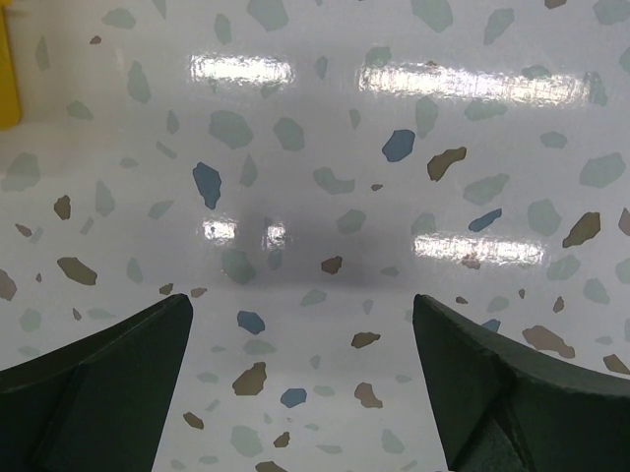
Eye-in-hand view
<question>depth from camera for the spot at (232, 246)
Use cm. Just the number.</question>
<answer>18.8</answer>
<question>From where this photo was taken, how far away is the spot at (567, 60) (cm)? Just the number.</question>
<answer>15.6</answer>
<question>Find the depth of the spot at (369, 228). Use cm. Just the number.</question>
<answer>18.2</answer>
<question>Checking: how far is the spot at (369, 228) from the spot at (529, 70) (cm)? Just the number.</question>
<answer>9.4</answer>
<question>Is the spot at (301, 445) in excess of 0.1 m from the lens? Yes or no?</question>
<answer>yes</answer>
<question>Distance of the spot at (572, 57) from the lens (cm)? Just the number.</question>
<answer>15.6</answer>
